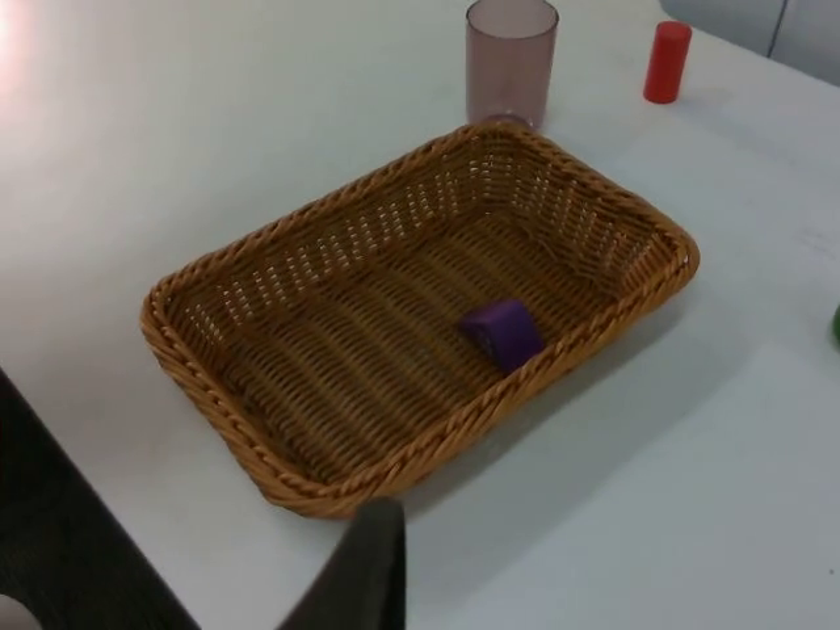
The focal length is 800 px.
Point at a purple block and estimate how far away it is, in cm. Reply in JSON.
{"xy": [503, 328], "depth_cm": 47.2}
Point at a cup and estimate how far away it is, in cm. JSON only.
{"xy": [512, 33], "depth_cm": 62.8}
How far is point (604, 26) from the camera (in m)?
0.786
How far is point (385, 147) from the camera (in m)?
0.661
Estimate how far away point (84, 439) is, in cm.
47.3
